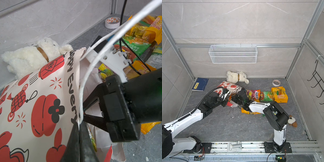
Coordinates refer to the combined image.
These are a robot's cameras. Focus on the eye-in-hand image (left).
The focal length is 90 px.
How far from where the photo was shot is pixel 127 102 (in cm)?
11.4

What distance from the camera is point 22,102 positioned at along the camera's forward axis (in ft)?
0.586

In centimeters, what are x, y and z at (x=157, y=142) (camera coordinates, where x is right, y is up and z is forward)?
(18.6, -14.1, 23.0)

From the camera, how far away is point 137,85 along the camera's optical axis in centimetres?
11.4

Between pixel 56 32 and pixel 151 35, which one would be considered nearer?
pixel 151 35

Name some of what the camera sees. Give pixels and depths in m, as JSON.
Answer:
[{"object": "bag", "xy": [34, 105], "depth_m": 0.160}]

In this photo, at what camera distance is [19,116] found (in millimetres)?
164

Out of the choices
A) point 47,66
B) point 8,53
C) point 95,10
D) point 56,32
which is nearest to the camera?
point 47,66

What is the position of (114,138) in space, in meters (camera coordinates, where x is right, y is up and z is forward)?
(0.037, -0.059, 0.102)

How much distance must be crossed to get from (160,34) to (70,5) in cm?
44.0

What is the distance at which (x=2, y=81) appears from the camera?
41.4cm

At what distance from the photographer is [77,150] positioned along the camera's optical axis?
0.064m

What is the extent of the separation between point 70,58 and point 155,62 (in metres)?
0.320

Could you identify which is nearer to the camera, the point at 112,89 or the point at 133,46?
the point at 112,89

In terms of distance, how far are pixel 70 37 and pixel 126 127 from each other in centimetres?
54.5

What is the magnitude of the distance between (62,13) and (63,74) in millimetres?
418

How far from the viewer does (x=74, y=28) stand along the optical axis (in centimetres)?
53.2

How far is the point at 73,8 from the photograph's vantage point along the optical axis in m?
0.465
